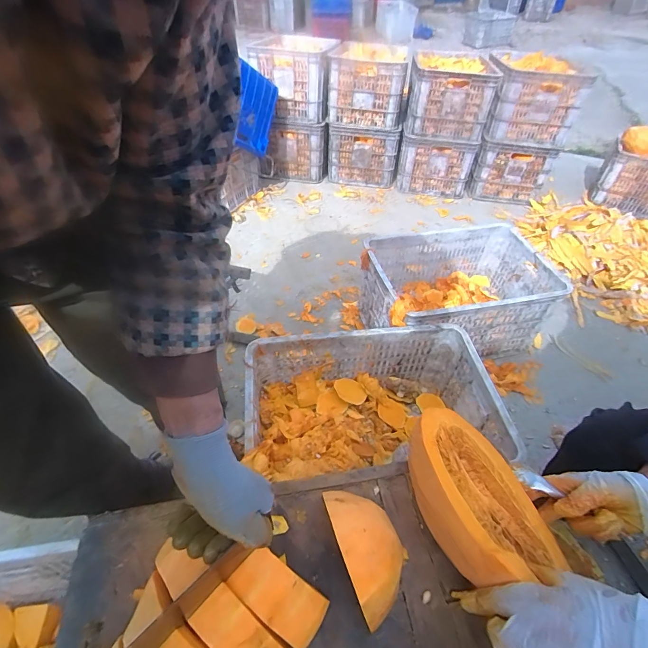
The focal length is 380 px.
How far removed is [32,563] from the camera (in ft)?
1.847

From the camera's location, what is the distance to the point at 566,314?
1217 millimetres

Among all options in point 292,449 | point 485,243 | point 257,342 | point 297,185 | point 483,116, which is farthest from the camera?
point 297,185

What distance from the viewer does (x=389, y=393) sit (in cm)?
93.9

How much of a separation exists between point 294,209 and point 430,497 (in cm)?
153.0

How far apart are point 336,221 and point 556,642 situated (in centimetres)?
151.7

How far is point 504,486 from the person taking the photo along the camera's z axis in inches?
17.23

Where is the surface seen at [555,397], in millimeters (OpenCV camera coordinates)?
(646, 205, 1049)

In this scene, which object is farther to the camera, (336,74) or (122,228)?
(336,74)

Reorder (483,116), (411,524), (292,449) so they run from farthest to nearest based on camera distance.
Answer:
(483,116), (292,449), (411,524)

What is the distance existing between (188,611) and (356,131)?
69.47 inches

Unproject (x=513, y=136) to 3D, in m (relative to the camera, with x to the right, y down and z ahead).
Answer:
(0.790, -0.784, 1.569)

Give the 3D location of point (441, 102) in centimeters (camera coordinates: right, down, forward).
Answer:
(48.6, -91.1, 154.7)

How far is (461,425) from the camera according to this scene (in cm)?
47.4

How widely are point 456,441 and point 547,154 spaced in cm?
161.9

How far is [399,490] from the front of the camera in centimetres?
47.5

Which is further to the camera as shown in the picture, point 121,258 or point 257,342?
point 257,342

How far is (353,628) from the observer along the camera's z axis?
1.268 ft

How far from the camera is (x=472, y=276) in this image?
1265 millimetres

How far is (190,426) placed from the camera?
308 millimetres

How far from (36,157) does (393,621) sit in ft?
1.593

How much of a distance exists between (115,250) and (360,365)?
70.6 centimetres

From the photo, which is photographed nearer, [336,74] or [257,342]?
[257,342]
